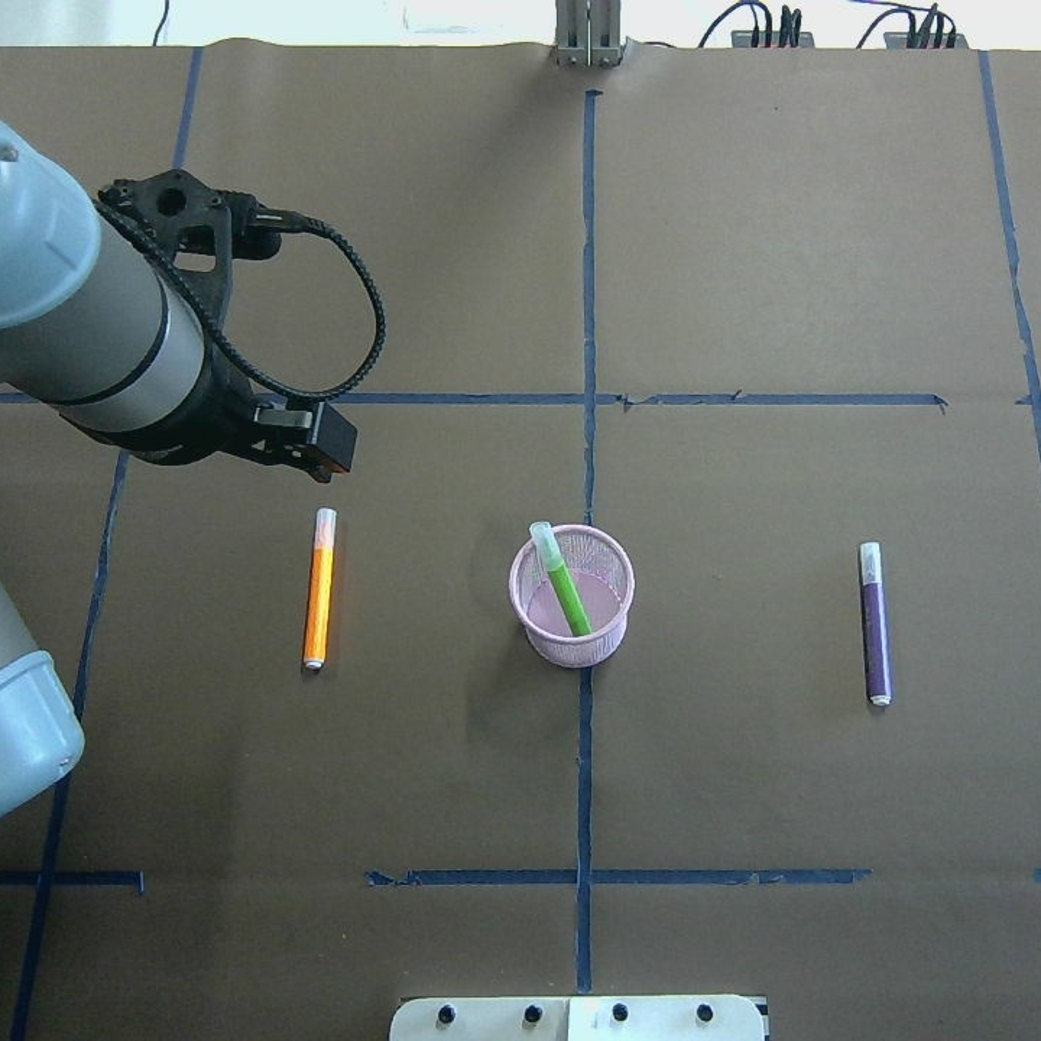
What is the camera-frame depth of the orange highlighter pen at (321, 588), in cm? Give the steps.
Actual size ≈ 13.7 cm
Edges: (313, 669), (329, 506)
Size in pixels = √((329 − 313)² + (669 − 506)²) = 164 px
Focal length ≈ 1010 px
Depth = focal length × actual size / size in pixels = 1010 × 13.7 / 164 = 84.4 cm
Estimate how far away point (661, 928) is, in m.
0.742
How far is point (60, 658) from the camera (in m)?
0.813
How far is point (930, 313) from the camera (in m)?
0.934
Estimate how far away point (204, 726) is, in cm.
79.2
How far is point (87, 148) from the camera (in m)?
0.988
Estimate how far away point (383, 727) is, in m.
0.794
